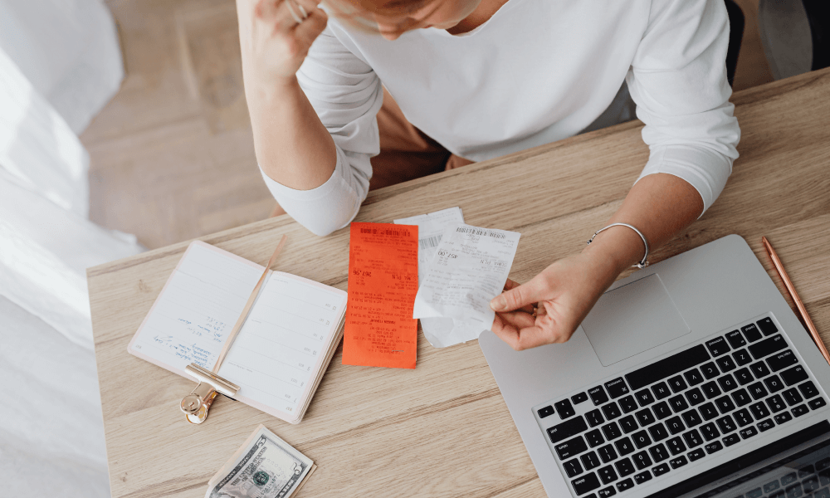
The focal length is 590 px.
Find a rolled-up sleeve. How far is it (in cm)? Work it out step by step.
Pixel: (349, 133)
Opposite edges: (325, 234), (345, 48)
Span in the image = sqrt((345 - 325)**2 + (234 - 48)**2) = 187 px
Actual span ~ 20.0 cm
Distance = focal length * actual span / span in the image = 590 * 20.0 / 187 = 63.1 cm
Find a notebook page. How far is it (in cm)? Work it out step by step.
Pixel: (284, 343)
Opposite edges: (254, 406), (314, 281)
Span in the image = sqrt((314 - 254)**2 + (406 - 281)**2) = 139 px
Actual span ~ 13.7 cm
Distance = focal length * actual span / span in the image = 590 * 13.7 / 139 = 58.2 cm
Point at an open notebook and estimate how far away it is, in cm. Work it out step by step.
Pixel: (263, 339)
Opposite edges: (155, 302), (331, 355)
Span in the image = sqrt((331 - 155)**2 + (355 - 302)**2) = 184 px
Actual span ~ 18.4 cm
Distance = focal length * actual span / span in the image = 590 * 18.4 / 184 = 59.0 cm
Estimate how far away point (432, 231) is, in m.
0.638
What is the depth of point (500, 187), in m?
0.658
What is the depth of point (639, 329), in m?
0.582
